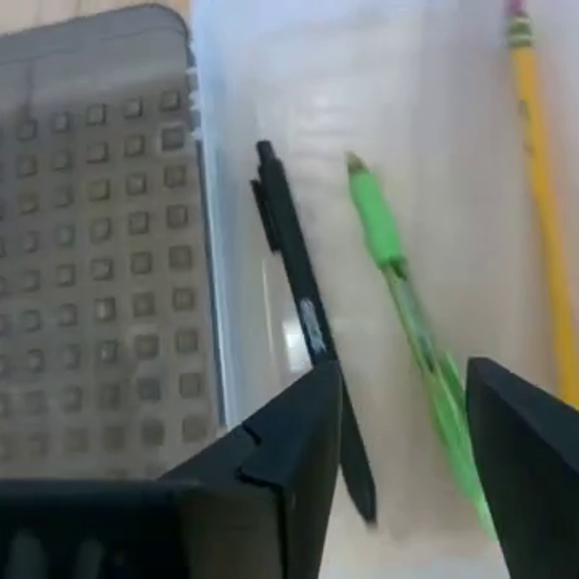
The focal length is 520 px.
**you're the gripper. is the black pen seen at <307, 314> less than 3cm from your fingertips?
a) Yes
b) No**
b

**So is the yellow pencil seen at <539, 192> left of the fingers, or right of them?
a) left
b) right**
b

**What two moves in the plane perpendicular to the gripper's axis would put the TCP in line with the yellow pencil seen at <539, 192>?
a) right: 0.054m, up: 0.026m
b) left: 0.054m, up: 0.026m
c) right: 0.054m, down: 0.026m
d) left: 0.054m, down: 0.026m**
a

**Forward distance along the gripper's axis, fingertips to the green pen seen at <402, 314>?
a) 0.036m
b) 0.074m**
b

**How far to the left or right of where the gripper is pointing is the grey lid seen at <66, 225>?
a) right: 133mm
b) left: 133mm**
b

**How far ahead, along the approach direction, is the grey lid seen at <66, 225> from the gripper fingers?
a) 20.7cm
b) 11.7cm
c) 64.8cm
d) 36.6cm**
b

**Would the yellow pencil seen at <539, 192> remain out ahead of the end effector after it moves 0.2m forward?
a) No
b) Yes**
a

